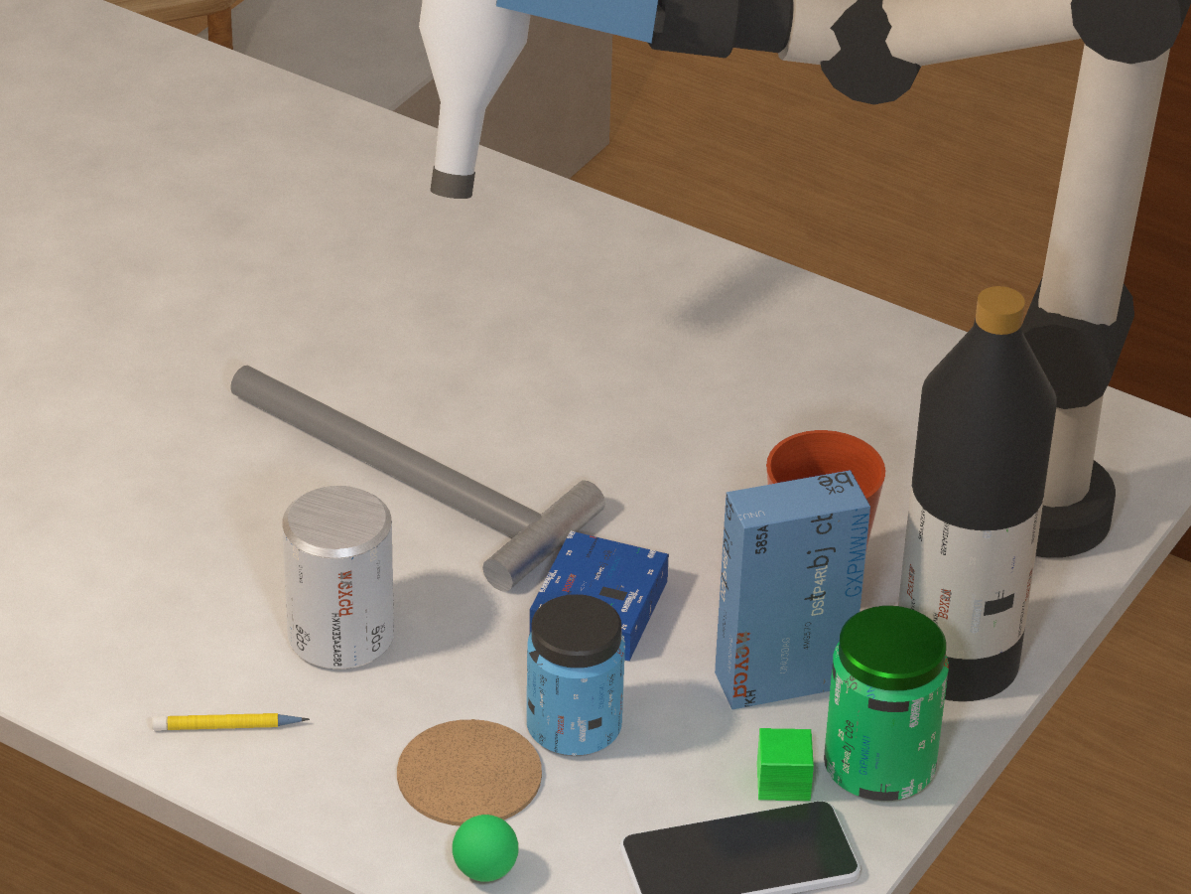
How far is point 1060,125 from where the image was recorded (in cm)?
448.6

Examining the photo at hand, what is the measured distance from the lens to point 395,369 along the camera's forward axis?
2555 mm

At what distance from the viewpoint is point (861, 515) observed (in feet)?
7.194

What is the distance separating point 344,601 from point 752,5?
0.503 m

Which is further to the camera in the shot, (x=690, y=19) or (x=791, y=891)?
(x=690, y=19)

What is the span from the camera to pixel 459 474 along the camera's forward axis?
242.2 cm

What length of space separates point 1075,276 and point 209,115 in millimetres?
869

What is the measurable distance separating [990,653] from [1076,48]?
250.6 cm

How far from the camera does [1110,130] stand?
2.185 meters

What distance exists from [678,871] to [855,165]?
7.756ft

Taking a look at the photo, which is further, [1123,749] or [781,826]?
[1123,749]

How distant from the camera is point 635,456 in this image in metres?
2.481

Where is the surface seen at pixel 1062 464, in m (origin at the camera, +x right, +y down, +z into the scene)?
(0.332, 0.012, 2.368)

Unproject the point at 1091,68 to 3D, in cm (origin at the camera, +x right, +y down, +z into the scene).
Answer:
(32.2, -24.6, 216.9)

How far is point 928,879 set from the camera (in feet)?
11.207

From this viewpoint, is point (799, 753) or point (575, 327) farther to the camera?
point (575, 327)

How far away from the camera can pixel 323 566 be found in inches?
87.87
